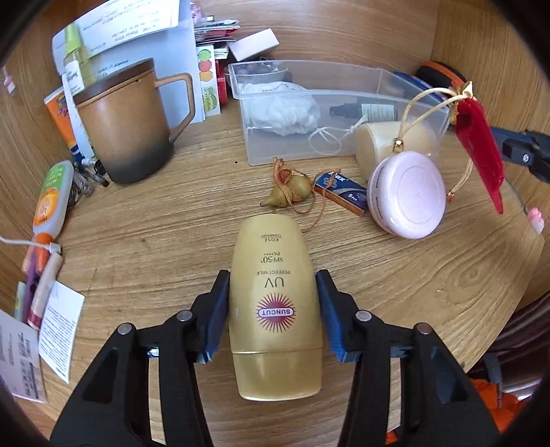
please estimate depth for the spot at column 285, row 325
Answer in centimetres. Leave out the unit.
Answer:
8.7
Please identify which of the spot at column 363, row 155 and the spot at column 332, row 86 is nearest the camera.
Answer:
spot at column 363, row 155
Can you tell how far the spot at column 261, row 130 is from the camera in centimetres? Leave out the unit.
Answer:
16.4
